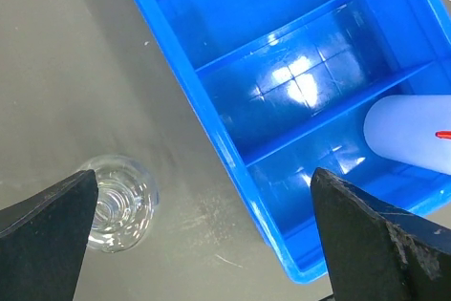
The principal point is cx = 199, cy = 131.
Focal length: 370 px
Give the vector from the gripper fingertips to the white squeeze bottle in centimeters, in the camera frame with x right, y down, z forward. (15.2, -2.3, 12.5)
